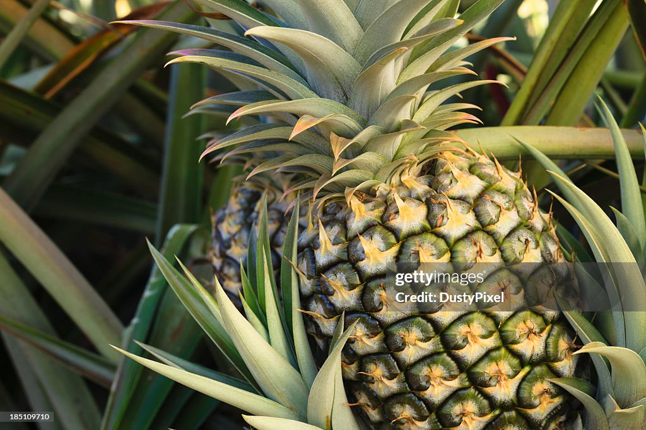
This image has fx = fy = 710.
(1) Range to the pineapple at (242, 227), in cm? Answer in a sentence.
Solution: Along the camera's viewing axis, the pineapple at (242, 227) is 42.4 centimeters out.
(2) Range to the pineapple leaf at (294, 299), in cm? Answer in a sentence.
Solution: Along the camera's viewing axis, the pineapple leaf at (294, 299) is 33.9 centimeters out.
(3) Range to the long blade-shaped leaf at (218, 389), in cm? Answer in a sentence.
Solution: Along the camera's viewing axis, the long blade-shaped leaf at (218, 389) is 31.1 centimeters out.
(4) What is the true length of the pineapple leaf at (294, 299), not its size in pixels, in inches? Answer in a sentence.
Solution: The physical length of the pineapple leaf at (294, 299) comes to roughly 3.6 inches.
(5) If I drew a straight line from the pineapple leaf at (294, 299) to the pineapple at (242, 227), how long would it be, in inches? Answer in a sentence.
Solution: The pineapple at (242, 227) lies at a distance from the pineapple leaf at (294, 299) of about 3.8 inches.
